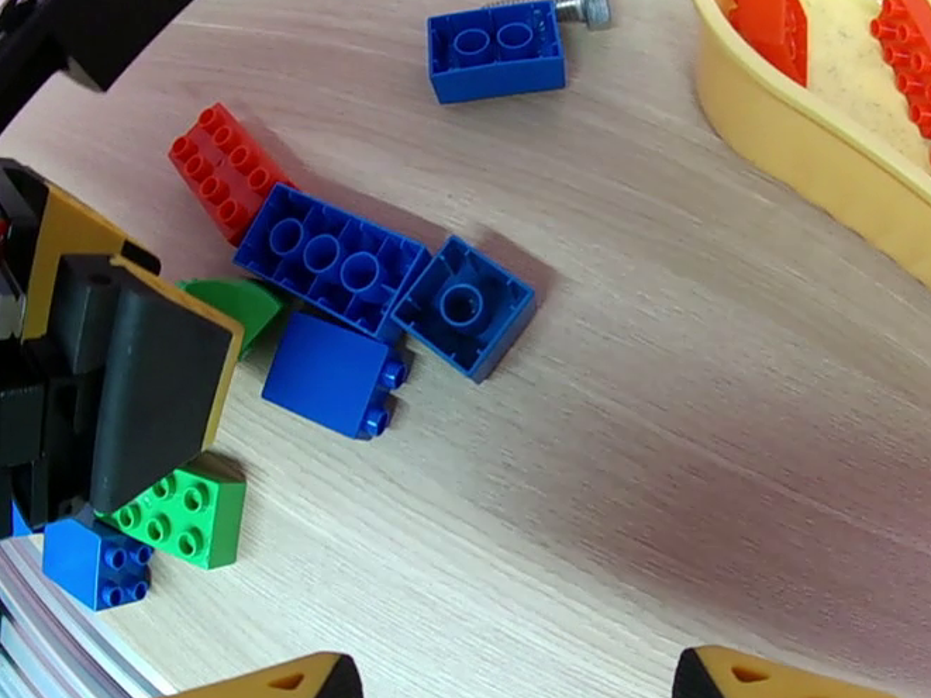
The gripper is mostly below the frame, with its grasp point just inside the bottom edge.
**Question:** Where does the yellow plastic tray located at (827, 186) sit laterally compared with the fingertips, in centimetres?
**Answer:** Best guess: 10 centimetres to the right.

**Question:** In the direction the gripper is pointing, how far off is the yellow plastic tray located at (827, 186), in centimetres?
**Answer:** Around 12 centimetres to go.

